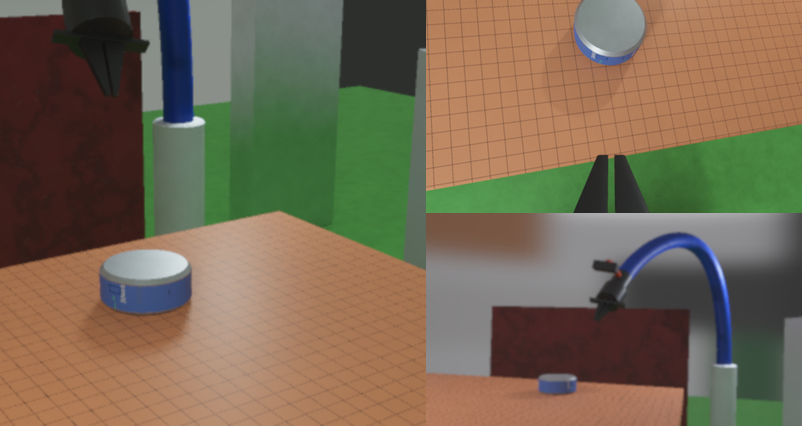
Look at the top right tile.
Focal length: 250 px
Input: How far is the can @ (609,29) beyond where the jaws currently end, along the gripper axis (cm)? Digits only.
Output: 19.2
